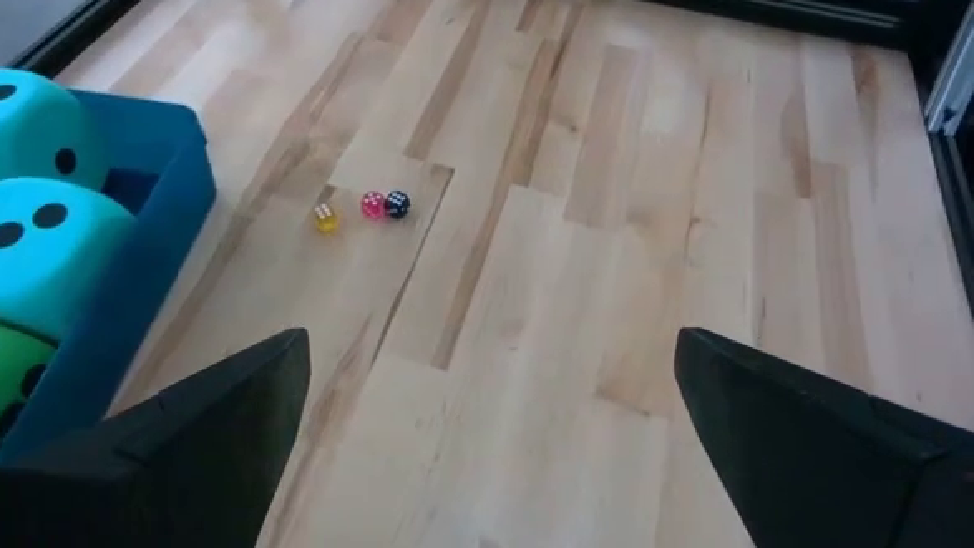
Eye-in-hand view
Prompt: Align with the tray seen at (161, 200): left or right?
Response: From what I can see, left.

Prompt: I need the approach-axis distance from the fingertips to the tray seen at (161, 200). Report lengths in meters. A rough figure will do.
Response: Approximately 0.21 meters.

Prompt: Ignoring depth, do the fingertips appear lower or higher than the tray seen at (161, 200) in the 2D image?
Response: In the 2D image, the fingertips appear lower than the tray seen at (161, 200).

